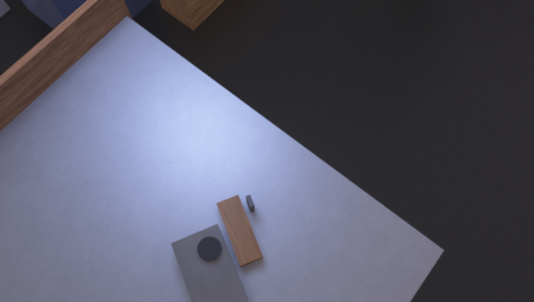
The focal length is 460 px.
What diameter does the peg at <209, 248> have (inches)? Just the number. 2.1
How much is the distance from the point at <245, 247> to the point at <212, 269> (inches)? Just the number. 3.5
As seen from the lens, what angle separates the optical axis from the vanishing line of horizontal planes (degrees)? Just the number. 70
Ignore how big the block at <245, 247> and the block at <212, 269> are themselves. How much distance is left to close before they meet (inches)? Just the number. 0.4
